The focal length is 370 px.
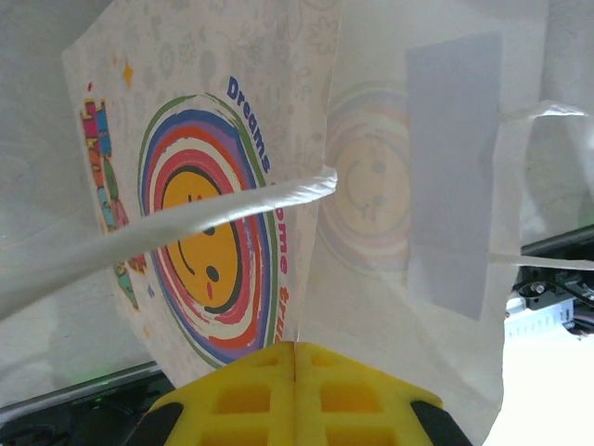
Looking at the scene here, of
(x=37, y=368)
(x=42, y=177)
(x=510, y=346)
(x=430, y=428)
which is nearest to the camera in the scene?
(x=430, y=428)

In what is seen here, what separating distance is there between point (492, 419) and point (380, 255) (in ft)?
1.015

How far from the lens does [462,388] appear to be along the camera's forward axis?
1.475 ft

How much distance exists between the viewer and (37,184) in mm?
326

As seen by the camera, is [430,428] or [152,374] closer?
[430,428]

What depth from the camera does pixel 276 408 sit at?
0.062m

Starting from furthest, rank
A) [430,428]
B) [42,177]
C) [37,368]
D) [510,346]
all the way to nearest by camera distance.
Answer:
[510,346] → [37,368] → [42,177] → [430,428]

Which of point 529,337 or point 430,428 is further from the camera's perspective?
point 529,337

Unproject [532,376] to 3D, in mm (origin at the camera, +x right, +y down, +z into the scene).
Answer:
(331, 210, 496)

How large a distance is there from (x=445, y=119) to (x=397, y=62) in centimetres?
7.9

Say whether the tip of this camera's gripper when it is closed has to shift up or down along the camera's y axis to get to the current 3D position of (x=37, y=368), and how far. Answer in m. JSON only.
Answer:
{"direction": "down", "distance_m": 0.111}

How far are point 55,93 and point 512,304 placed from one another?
21.58 inches

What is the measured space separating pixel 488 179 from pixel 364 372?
399mm

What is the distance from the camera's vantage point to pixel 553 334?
0.484 meters

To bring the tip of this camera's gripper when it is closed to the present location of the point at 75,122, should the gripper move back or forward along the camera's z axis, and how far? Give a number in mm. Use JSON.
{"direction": "forward", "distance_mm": 226}

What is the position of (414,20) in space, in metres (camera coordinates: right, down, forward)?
(0.118, -0.195, 0.346)

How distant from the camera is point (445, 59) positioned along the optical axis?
1.189 feet

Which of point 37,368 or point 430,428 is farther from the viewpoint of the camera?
point 37,368

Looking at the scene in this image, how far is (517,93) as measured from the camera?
0.388 m

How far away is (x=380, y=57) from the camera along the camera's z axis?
0.348m

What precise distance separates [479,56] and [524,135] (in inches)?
4.11

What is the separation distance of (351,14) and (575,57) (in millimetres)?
260

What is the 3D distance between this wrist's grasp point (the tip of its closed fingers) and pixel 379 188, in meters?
0.302

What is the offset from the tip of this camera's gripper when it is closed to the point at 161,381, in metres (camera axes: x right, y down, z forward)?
(-0.143, 0.135, 0.300)

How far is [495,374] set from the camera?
0.471 meters

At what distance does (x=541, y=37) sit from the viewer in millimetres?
379

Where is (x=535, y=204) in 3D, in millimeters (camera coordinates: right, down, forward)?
(288, -23, 427)
